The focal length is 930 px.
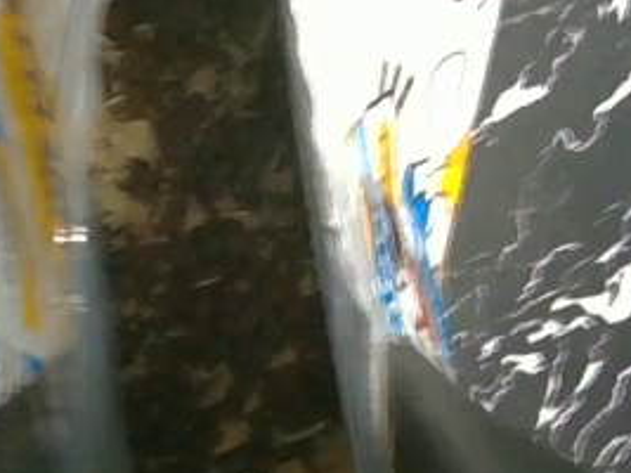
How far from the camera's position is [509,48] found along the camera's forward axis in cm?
43.9

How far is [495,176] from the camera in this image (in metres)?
0.454

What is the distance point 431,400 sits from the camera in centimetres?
11.4

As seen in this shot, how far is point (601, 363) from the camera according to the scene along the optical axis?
1.659ft

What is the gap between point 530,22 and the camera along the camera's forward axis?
1.442 feet

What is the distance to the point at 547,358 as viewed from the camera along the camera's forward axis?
1.616ft

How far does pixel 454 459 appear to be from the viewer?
95 mm

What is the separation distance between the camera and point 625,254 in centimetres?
49.2
